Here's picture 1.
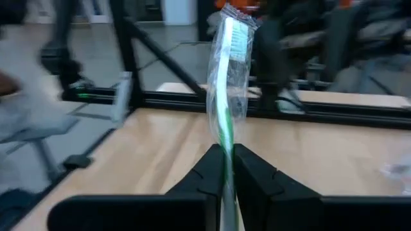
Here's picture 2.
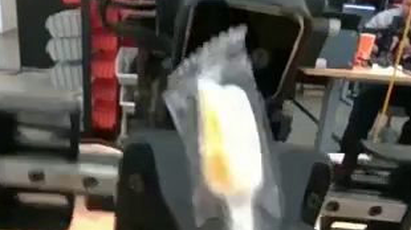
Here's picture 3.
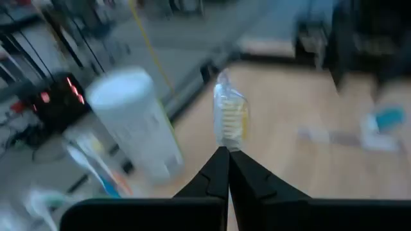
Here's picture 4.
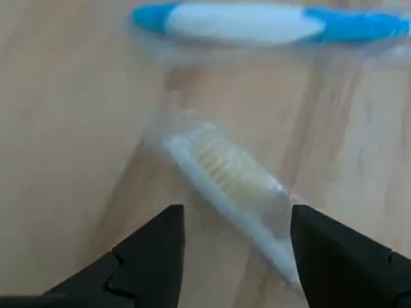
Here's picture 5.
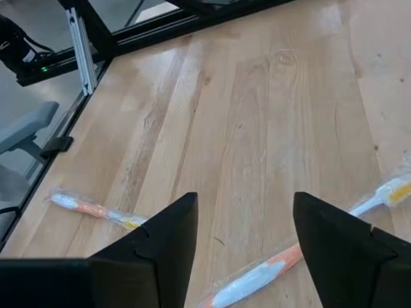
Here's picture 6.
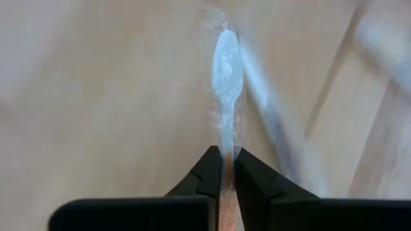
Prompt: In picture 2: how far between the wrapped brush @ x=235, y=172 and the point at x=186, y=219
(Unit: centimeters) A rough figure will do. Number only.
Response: 3

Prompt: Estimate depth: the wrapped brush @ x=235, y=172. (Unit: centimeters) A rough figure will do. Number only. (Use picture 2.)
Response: 11

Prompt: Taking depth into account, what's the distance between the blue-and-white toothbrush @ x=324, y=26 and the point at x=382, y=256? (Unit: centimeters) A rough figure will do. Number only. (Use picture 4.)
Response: 9

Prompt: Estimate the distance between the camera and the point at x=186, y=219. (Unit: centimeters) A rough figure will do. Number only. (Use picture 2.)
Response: 13

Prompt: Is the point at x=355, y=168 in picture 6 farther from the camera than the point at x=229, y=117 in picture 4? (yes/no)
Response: yes

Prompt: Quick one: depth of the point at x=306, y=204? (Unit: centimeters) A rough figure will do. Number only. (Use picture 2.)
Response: 15

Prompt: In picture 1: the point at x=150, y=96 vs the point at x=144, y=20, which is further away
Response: point at x=144, y=20

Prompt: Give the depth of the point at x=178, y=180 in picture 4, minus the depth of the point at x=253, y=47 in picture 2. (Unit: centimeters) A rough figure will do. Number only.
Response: -6

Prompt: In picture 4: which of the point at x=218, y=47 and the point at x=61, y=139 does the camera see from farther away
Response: point at x=218, y=47

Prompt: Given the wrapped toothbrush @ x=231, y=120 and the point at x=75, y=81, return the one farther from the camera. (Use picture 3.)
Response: point at x=75, y=81

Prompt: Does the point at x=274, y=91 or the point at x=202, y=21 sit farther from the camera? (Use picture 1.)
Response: point at x=202, y=21

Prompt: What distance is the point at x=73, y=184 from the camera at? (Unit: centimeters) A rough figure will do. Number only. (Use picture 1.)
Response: 36

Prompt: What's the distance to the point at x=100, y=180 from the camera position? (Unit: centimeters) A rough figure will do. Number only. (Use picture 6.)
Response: 13

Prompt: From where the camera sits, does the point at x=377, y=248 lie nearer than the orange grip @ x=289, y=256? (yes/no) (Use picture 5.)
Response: yes

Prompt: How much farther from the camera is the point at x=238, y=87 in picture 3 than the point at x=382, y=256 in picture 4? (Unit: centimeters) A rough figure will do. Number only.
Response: 56

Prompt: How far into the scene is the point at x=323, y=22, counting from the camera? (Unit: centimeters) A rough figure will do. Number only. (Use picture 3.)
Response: 25

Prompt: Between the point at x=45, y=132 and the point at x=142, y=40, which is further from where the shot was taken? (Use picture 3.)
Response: point at x=142, y=40

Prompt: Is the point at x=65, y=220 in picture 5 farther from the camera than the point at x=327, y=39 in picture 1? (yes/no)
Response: yes

